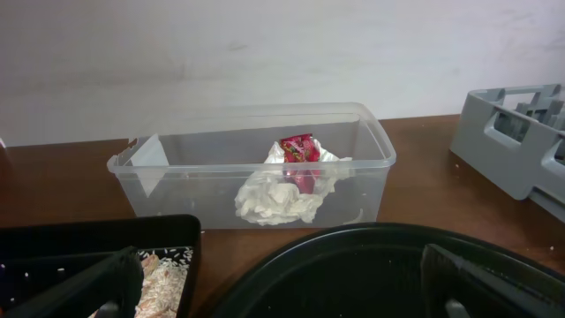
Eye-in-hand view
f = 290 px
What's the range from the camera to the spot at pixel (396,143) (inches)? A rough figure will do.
21 inches.

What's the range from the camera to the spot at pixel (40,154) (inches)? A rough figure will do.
22 inches.

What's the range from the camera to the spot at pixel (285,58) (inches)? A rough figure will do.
21 inches.

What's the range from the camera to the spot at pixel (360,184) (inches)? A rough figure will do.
12 inches.

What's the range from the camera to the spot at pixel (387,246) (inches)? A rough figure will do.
12 inches.

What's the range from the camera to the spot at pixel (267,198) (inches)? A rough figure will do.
13 inches.

